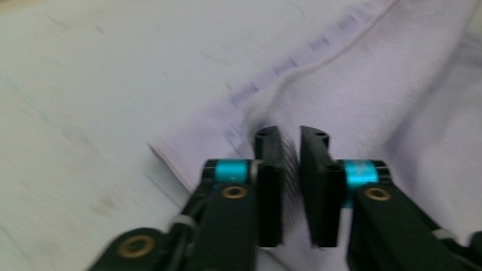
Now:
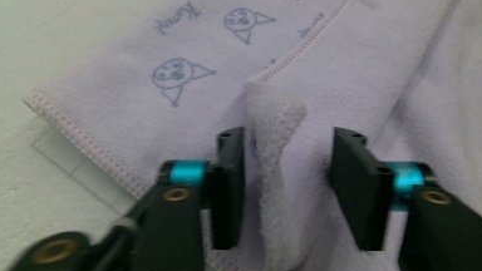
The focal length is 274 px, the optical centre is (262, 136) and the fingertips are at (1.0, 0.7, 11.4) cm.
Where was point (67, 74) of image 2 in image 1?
[174, 129]
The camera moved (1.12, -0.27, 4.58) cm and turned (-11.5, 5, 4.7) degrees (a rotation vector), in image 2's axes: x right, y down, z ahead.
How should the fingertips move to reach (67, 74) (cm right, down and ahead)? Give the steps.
Same point in image 1: (174, 129)
Lens distortion: small
With the camera's turn undone = (174, 129) rotated by (11.5, -5, -4.7) degrees = (142, 81)
Disparity in x = 142 − 67 = 75 px
Pixels from centre = 142 − 262 = -120 px
Depth = (focal length × move right − pixels from centre × move ahead) ÷ disparity = (274 × 1.12 − (-120) × 4.58) ÷ 75 = (306.88 − (-549.6)) ÷ 75 = 856.48 ÷ 75 = 11.4 cm
Right of the camera = (x − centre x) × depth ÷ focal length = (67 − 262) × 11.4 ÷ 274 = -8.1 cm
Down from the camera = (y − centre y) × depth ÷ focal length = (74 − 136) × 11.4 ÷ 274 = -2.6 cm
Offset = (right, down, depth) − fingertips = (-8.1, -2.6, 11.4) − (1.0, 0.7, 11.4) = (-9.1, -3.3, 0.0) cm
Between the fingers? no
